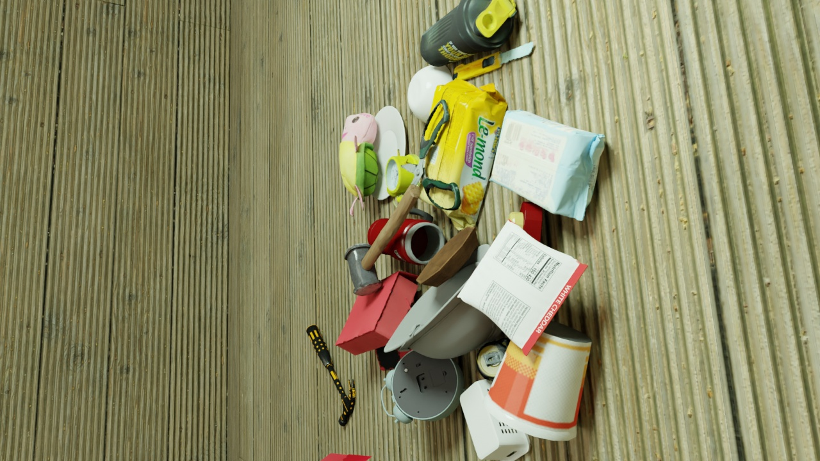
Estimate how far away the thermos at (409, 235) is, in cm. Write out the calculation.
Edge pixels: (366, 236), (444, 237)
Real size across the view ≈ 15.2 cm
Apparent size = √((444 - 366)² + (237 - 236)²) = 78 px
Focal length ≈ 590 px
Depth = focal length × real size / apparent size = 590 × 15.2 / 78 = 115.0 cm
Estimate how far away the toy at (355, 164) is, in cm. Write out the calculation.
Edge pixels: (348, 115), (351, 215)
Real size across the view ≈ 22.4 cm
Apparent size = √((351 - 348)² + (215 - 115)²) = 100 px
Depth = focal length × real size / apparent size = 590 × 22.4 / 100 = 132.2 cm
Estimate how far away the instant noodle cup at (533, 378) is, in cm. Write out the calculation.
Edge pixels: (553, 321), (533, 436)
Real size across the view ≈ 15.2 cm
Apparent size = √((553 - 533)² + (436 - 321)²) = 117 px
Depth = focal length × real size / apparent size = 590 × 15.2 / 117 = 76.6 cm
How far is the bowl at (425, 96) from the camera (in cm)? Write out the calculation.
Edge pixels: (446, 66), (414, 116)
Real size across the view ≈ 11.4 cm
Apparent size = √((446 - 414)² + (116 - 66)²) = 59 px
Depth = focal length × real size / apparent size = 590 × 11.4 / 59 = 114.0 cm
